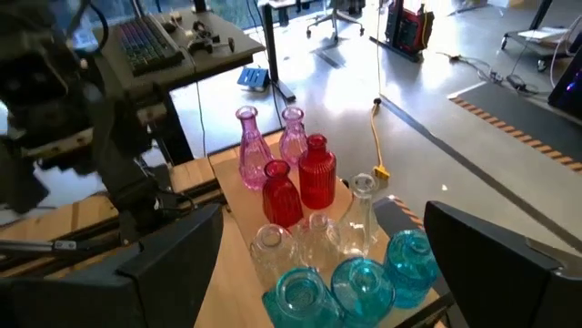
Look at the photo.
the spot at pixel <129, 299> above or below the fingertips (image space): below
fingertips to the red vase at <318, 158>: 33cm
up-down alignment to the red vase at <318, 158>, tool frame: down: 9cm
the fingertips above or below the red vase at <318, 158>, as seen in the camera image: below
